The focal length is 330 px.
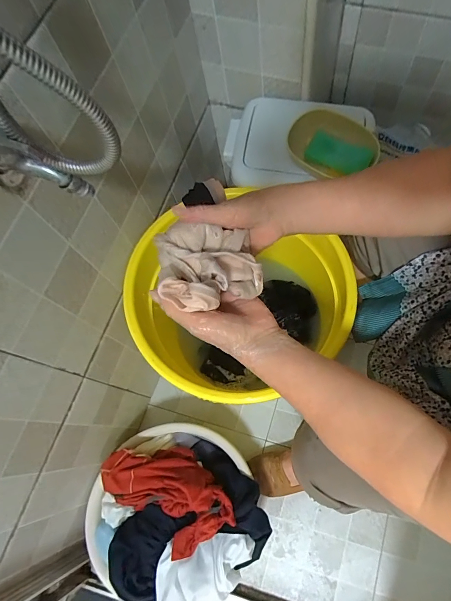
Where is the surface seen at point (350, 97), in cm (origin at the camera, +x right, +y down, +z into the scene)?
(36.8, -56.4, 98.0)

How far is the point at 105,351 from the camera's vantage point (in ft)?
1.923

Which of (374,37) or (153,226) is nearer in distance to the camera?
(153,226)

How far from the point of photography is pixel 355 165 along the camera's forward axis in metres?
0.588

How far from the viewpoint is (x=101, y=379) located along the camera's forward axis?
1.951 feet

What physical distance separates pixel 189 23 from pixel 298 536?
98.9 centimetres

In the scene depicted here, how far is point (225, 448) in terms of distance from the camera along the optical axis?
25.04 inches

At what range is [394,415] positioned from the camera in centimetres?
25.8

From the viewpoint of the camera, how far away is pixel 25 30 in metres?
0.367

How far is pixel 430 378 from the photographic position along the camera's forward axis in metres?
0.399

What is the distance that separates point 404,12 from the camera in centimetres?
81.8

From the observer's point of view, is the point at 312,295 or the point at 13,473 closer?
the point at 13,473

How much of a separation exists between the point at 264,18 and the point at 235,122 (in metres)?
0.151

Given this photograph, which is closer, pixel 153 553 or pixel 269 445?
pixel 153 553

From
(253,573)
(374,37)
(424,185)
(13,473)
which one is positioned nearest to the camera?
(424,185)

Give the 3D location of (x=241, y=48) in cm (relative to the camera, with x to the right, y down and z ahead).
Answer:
(4.0, -43.4, 64.8)

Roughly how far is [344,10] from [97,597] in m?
1.407

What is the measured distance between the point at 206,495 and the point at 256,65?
778 millimetres

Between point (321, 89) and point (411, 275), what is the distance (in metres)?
0.772

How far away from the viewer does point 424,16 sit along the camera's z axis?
2.661 feet

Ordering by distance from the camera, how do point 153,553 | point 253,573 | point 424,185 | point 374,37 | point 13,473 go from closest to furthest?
point 424,185 < point 13,473 < point 153,553 < point 253,573 < point 374,37

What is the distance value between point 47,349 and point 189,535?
1.231 feet

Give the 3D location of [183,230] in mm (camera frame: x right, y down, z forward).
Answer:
(-38, -66, 361)
